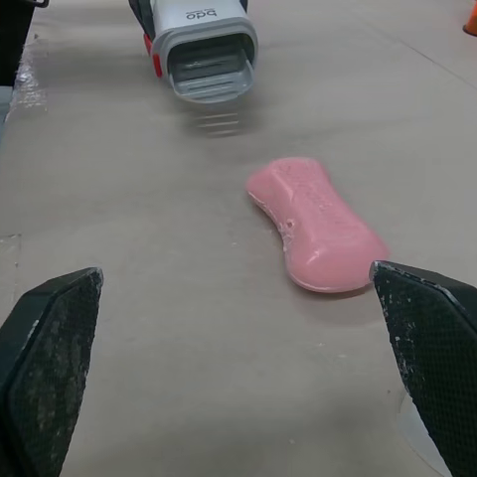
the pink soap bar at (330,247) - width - 0.036m
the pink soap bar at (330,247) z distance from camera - 0.161m
